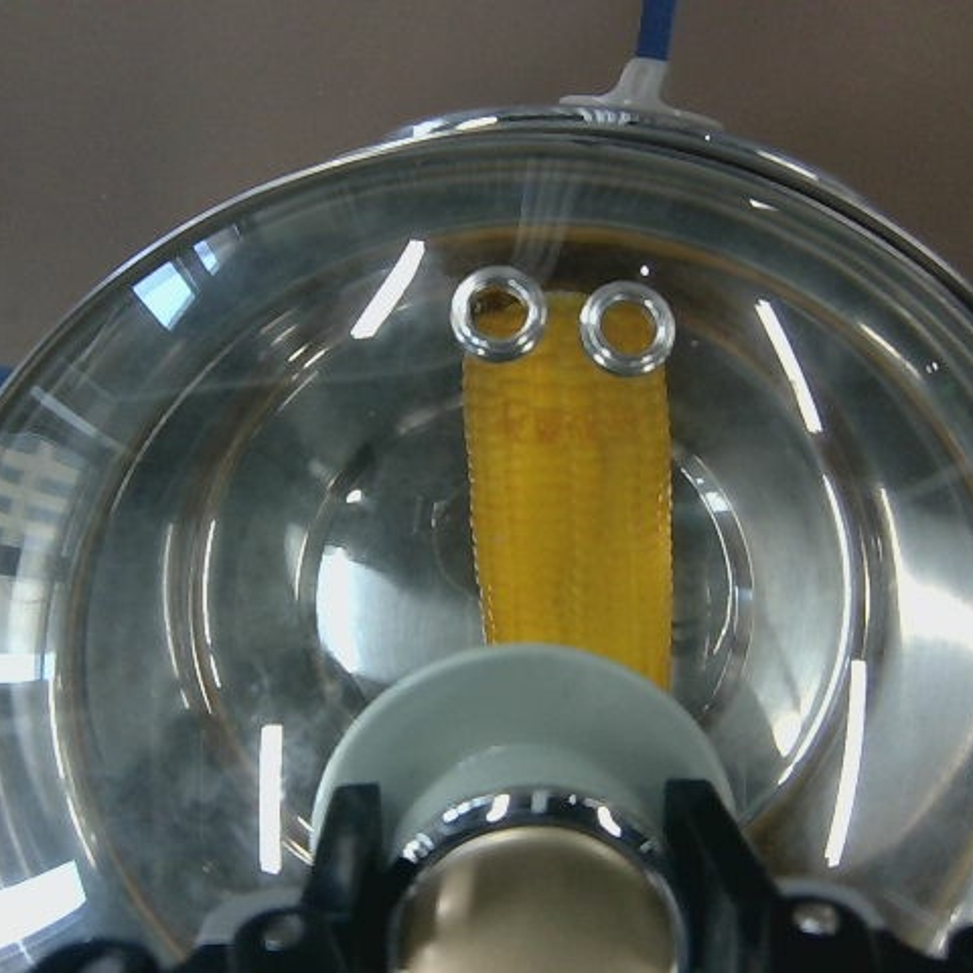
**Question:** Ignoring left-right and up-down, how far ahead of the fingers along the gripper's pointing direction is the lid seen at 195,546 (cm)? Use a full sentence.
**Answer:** The fingertips would draw level with the lid seen at 195,546 after a forward move of 10.2 centimetres.

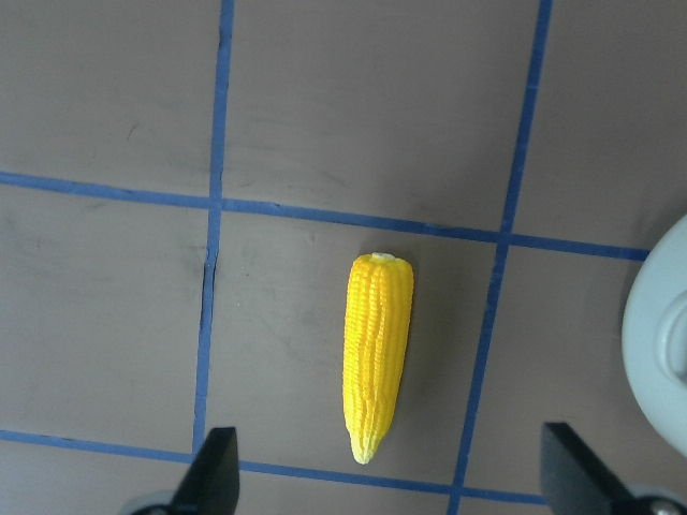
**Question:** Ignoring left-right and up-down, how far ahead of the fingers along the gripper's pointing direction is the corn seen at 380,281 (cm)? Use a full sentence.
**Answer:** The fingertips would draw level with the corn seen at 380,281 after a forward move of 21.6 centimetres.

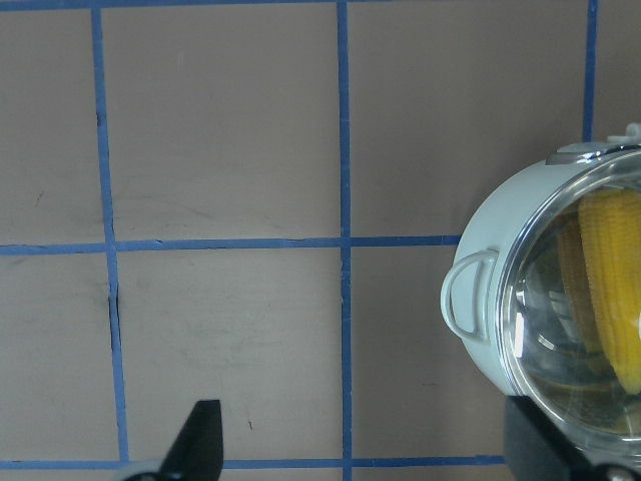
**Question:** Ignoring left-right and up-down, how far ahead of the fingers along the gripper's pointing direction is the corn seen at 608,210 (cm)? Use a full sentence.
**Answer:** The fingertips would draw level with the corn seen at 608,210 after a forward move of 22.3 centimetres.

